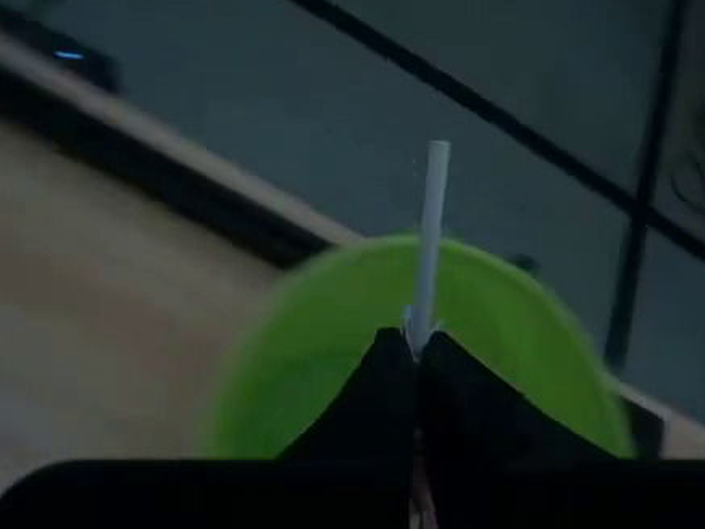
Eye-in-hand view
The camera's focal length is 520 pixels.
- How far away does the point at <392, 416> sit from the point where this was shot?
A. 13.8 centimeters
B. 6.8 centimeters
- B
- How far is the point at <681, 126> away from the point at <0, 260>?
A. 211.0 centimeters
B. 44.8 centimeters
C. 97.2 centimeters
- A
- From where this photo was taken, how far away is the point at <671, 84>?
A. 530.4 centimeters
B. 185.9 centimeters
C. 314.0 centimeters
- B
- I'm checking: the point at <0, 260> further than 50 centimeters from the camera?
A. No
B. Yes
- A
